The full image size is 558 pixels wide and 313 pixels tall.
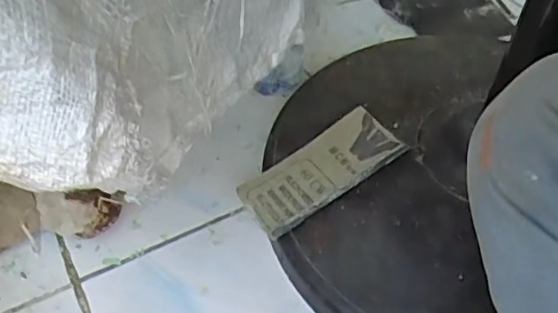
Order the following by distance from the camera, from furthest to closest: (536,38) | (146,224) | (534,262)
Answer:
(146,224) > (536,38) > (534,262)

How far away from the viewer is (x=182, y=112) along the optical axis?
0.445 meters

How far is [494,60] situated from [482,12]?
0.174 metres

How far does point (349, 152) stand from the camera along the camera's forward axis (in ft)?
1.632

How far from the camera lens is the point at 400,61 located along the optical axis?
0.611 metres

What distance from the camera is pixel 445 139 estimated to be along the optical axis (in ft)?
1.636

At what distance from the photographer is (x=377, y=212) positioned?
0.461 m

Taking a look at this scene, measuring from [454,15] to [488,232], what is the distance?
454 millimetres

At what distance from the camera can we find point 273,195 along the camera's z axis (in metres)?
0.489

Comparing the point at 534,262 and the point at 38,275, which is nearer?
the point at 534,262

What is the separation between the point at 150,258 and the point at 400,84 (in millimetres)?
289

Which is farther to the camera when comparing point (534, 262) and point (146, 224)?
point (146, 224)

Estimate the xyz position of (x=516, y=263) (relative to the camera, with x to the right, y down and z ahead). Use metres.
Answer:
(0.125, 0.057, 0.304)

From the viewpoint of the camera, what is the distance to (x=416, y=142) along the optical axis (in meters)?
0.510

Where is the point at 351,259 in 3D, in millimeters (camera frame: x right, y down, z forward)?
(55, 78, 438)

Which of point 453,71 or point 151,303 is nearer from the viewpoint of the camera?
point 151,303

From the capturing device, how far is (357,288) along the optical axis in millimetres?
425

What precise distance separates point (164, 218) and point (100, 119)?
0.252 metres

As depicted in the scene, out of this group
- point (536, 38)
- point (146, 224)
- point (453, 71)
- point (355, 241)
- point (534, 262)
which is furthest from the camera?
point (453, 71)

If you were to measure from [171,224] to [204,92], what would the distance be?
0.134 m

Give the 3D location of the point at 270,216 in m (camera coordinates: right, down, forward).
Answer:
(-0.007, 0.050, 0.475)

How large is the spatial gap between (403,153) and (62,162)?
11.70 inches

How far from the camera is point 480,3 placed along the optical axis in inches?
29.19
